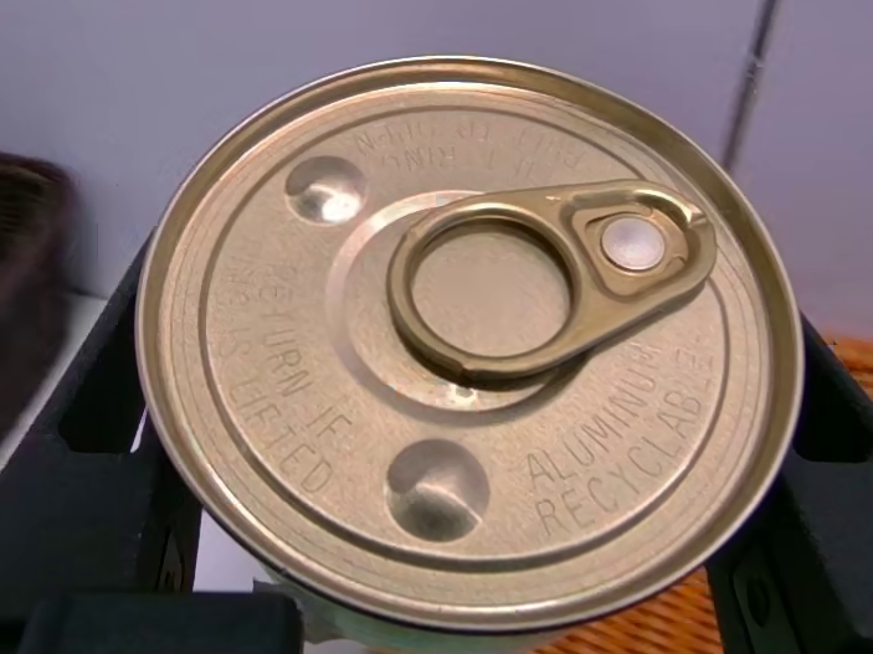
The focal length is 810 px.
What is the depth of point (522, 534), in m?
0.070
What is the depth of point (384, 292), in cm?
8.4
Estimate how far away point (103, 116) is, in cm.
39.6
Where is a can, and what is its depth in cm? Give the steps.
Position in the image: (470, 339)
Edge pixels: (246, 122), (694, 569)
Size in pixels = √((694 − 246)² + (569 − 122)²) = 633 px
Actual size ≈ 6.5 cm
Distance = focal length × actual size / size in pixels = 810 × 6.5 / 633 = 8.3 cm
